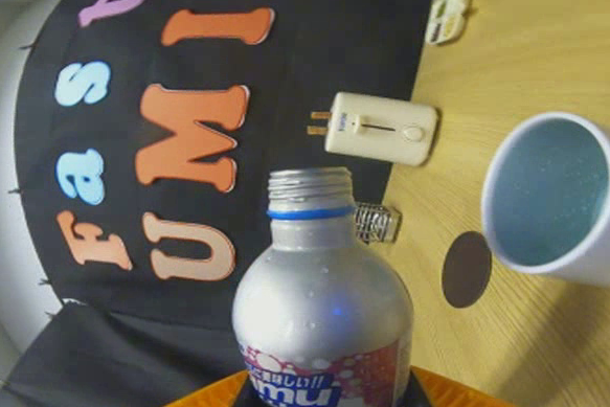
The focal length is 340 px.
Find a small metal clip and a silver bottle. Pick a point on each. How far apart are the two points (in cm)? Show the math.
Small metal clip: at (378, 223), depth ≈ 64.2 cm
Silver bottle: at (322, 324), depth ≈ 9.9 cm
Gap across the image ≈ 14.2 cm
Depth gap = 64.2 - 9.9 = 54.3 cm
Distance = √(gap across the image² + depth gap²) = √(14.2² + 54.3²) = 56.1 cm
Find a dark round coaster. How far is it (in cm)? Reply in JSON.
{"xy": [467, 269], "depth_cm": 35.3}
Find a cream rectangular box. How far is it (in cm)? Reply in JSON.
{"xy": [382, 129], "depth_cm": 46.9}
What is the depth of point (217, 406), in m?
0.105
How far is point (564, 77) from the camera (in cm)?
17.4
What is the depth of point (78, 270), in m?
1.096
